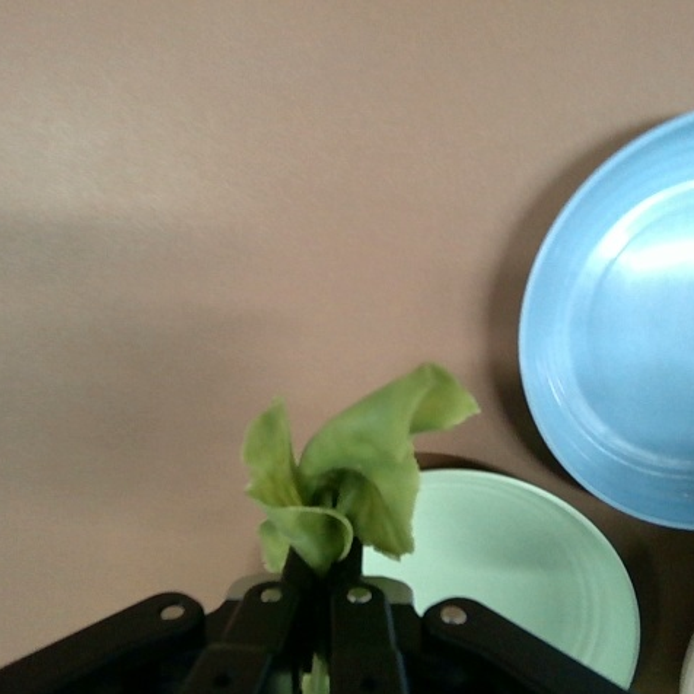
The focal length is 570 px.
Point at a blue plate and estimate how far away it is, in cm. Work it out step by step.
Position in the image: (688, 315)
Edge pixels: (672, 120), (672, 527)
Apparent size = 527 - 120 = 407 px
Actual size ≈ 18.7 cm
Depth = focal length * actual size / apparent size = 570 * 18.7 / 407 = 26.2 cm
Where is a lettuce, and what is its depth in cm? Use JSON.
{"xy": [355, 474], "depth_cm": 13.2}
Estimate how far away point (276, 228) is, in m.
0.275
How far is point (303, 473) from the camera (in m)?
0.138
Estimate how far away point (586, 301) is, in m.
0.269
